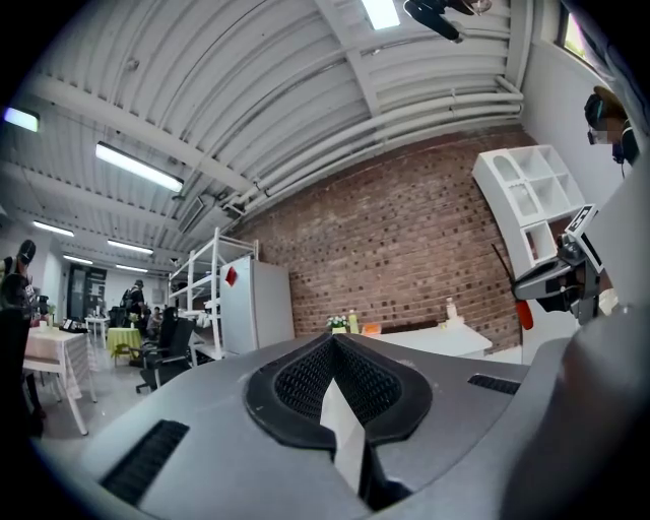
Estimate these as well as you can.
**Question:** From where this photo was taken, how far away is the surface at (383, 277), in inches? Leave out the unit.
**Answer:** 51.5

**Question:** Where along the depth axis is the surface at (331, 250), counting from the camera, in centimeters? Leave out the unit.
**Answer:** 159.0

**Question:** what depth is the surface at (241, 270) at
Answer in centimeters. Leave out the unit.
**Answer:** 125.5

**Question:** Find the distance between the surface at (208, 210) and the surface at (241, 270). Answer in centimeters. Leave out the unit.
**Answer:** 166.4

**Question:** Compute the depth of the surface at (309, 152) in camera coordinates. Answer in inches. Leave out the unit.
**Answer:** 55.5

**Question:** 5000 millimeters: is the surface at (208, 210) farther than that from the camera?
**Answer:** Nope.

